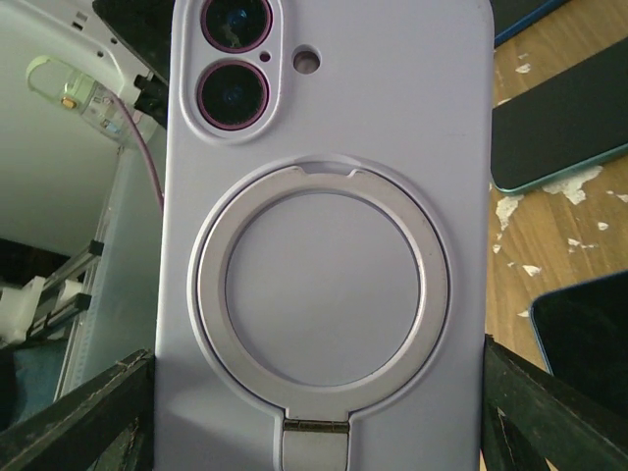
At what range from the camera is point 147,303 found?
0.55 metres

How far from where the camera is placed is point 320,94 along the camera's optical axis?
0.09 meters

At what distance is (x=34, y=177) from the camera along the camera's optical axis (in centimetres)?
101.4

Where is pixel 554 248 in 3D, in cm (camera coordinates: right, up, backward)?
(13.7, -0.7, -21.8)

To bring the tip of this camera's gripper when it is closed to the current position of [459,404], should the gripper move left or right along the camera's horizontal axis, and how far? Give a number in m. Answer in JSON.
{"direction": "right", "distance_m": 0.032}

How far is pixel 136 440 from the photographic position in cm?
8.6

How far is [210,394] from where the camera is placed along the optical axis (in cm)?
8.4

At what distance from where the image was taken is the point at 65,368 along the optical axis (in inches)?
27.22

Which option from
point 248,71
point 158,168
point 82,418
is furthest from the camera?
point 158,168

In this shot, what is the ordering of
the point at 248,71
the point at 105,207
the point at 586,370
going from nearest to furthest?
the point at 248,71, the point at 586,370, the point at 105,207

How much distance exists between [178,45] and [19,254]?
1676mm

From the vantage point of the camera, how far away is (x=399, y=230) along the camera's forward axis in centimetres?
8.6

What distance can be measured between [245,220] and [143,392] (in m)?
0.04

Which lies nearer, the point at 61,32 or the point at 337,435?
the point at 337,435

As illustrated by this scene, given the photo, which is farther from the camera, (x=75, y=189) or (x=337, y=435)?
(x=75, y=189)

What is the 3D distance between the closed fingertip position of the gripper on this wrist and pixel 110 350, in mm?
594

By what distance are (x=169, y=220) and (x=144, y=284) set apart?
54.4 cm

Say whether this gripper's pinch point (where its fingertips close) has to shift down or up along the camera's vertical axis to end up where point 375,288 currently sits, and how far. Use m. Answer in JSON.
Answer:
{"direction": "up", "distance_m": 0.021}

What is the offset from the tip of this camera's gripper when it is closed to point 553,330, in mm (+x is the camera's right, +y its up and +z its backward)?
(125, -16, -104)

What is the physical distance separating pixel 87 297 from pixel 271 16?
2.530 ft

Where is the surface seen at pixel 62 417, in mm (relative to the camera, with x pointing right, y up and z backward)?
(-42, -30, -64)

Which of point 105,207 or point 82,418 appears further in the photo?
point 105,207

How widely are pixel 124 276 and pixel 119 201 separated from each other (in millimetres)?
232

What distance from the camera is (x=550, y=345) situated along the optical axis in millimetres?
199

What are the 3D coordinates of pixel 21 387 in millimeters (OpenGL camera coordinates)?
(-631, -322, -814)

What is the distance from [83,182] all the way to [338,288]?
117.2 centimetres

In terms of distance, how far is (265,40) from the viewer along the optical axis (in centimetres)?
8.5
